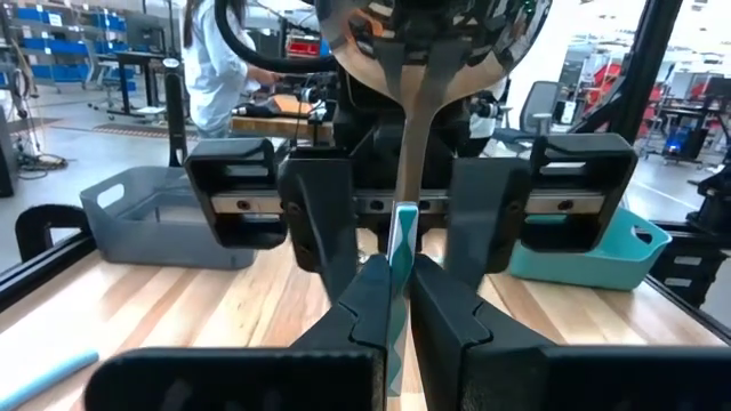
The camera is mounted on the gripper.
d(the silver bowl at (423,33), the spot at pixel (275,316)) (centimetres) ... 33
the silver bowl at (423,33) depth (from camera) (centimetres) ... 9
the spot at pixel (275,316) range from camera (centimetres) ... 37
